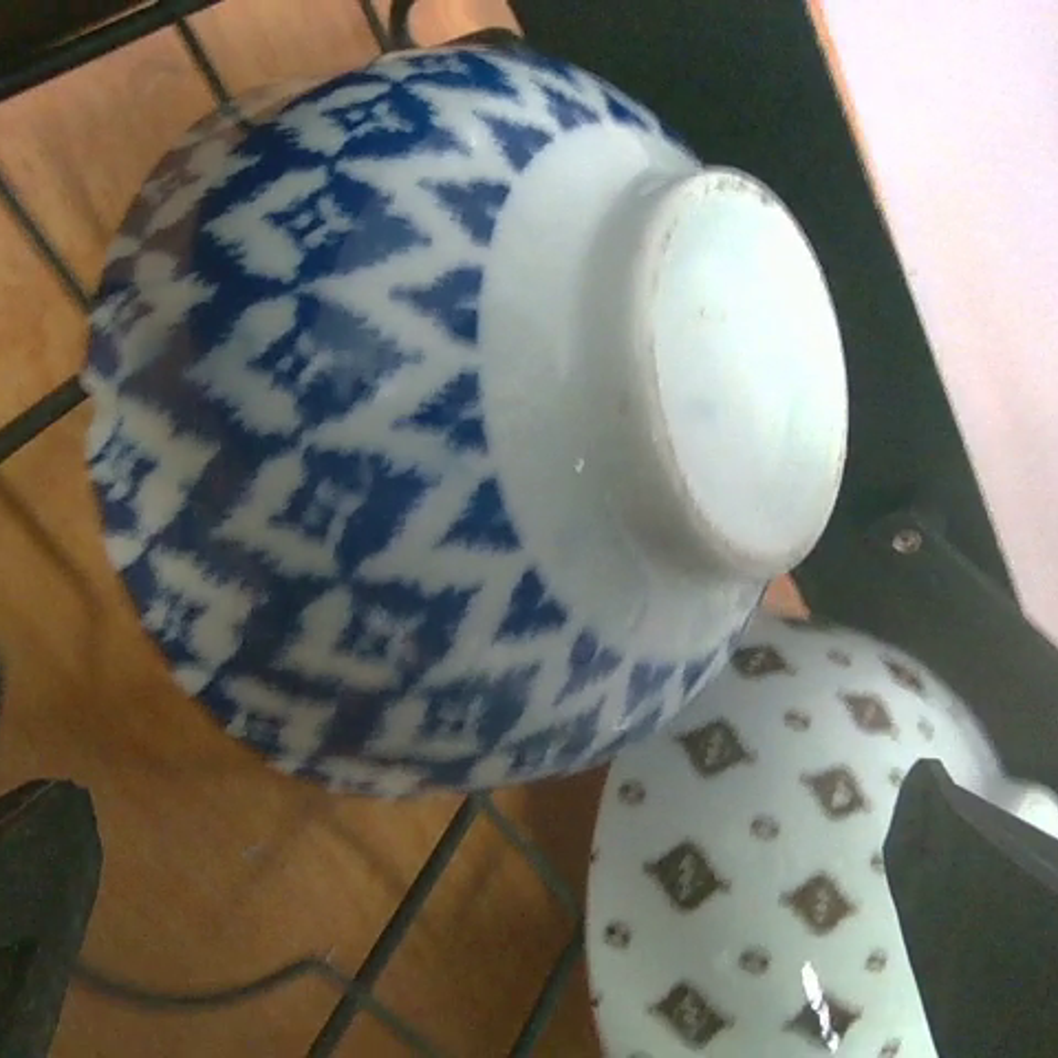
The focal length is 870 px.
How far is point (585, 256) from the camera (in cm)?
9.2
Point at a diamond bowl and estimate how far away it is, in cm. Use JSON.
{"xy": [783, 884], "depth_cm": 14.1}
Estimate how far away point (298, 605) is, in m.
0.094
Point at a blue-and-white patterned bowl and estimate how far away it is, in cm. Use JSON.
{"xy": [428, 419], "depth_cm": 8.8}
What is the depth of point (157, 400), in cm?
9.5
